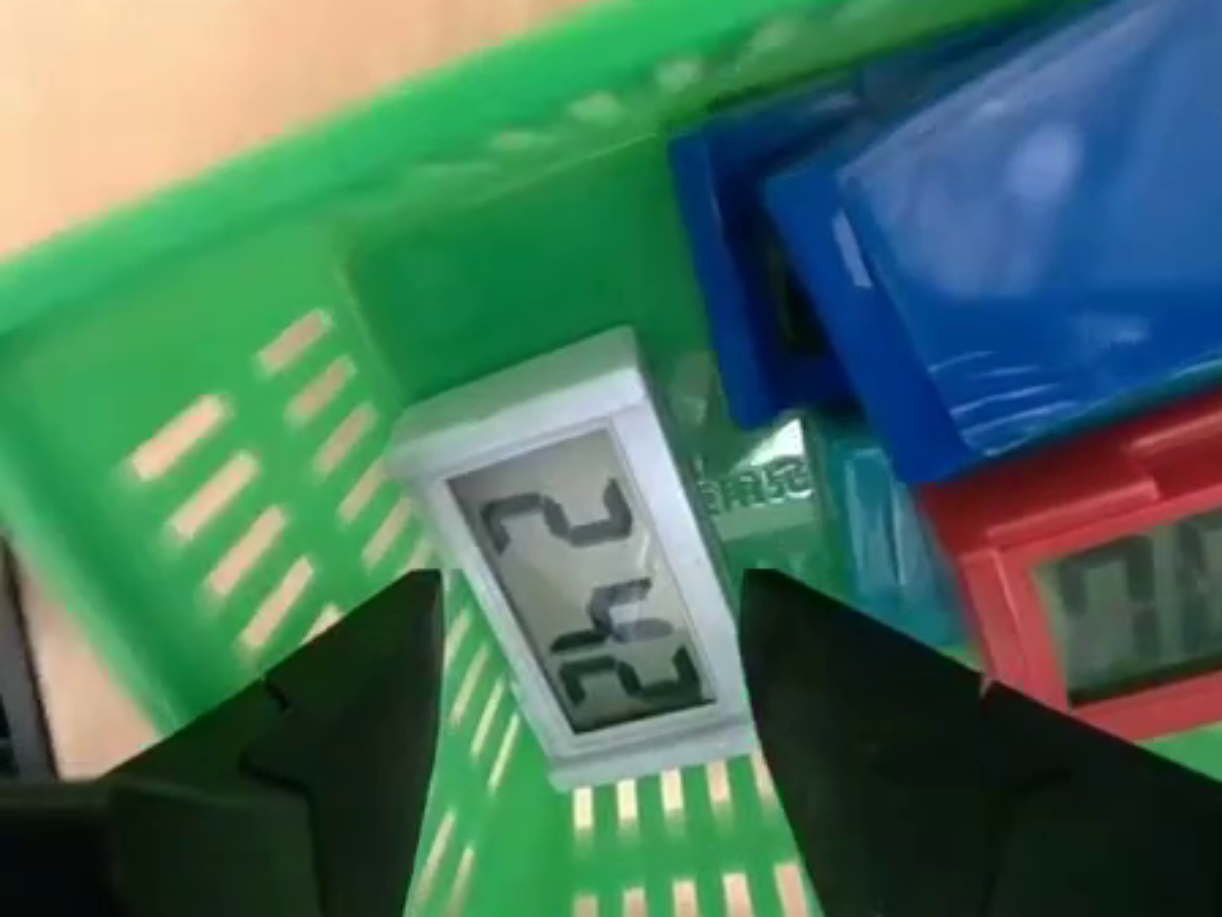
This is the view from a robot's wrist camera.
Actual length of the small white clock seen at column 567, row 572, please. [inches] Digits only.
2.3
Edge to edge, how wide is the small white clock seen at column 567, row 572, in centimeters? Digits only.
3.0
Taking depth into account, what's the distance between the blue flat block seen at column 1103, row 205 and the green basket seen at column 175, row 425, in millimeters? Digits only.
81
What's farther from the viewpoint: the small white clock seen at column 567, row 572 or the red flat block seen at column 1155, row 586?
small white clock
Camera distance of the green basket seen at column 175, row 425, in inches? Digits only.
3.1
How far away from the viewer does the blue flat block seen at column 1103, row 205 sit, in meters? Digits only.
0.072
